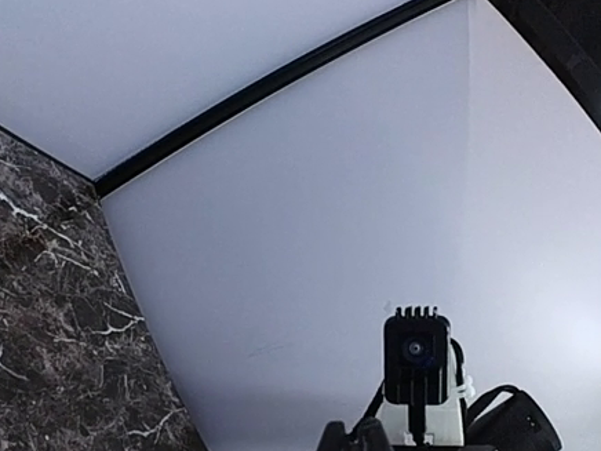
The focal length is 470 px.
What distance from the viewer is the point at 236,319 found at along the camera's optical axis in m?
0.865

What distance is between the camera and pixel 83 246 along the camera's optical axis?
2.421ft

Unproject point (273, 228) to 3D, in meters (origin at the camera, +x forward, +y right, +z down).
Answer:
(0.892, -0.051, 0.005)

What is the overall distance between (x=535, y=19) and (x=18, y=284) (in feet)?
9.557

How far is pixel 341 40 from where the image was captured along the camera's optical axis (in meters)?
0.935

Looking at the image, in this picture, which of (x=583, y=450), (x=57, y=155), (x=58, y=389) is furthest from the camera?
(x=57, y=155)

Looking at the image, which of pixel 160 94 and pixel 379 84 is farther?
pixel 379 84

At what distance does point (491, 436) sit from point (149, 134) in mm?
837

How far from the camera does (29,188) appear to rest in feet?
2.146

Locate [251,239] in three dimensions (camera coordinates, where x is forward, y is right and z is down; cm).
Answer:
(89.7, -9.3, 2.6)

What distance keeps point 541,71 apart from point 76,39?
86.8 cm

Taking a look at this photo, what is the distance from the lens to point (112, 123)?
2.712 feet

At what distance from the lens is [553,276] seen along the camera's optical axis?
2.501 ft

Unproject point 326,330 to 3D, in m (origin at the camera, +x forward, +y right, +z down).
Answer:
(0.829, 0.044, 0.186)

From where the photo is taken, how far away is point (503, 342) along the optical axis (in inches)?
29.82

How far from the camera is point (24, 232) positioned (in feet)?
1.922

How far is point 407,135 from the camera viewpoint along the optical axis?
0.882 metres

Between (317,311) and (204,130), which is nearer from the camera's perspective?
(317,311)

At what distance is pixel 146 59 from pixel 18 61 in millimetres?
221

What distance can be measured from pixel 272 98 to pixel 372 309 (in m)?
0.473

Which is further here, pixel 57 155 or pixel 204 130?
pixel 204 130

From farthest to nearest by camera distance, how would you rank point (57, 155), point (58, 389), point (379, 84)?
1. point (379, 84)
2. point (57, 155)
3. point (58, 389)

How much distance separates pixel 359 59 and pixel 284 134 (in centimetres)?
22.4
